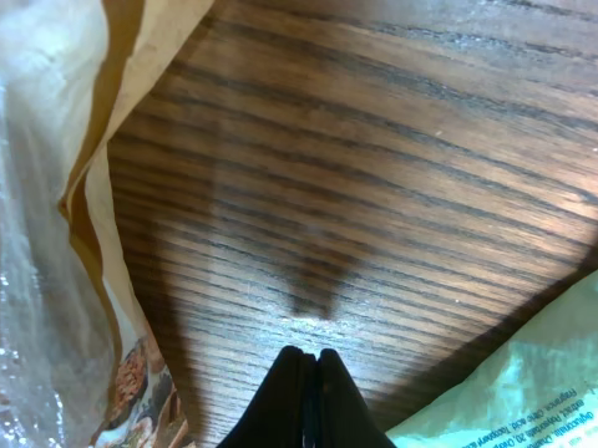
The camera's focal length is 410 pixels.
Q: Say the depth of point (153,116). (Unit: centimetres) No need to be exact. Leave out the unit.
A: 9
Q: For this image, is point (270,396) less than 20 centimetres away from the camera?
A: yes
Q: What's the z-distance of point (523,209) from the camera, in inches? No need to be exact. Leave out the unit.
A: 4
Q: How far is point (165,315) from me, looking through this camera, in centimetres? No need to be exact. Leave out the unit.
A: 11
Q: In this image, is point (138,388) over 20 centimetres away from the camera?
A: no
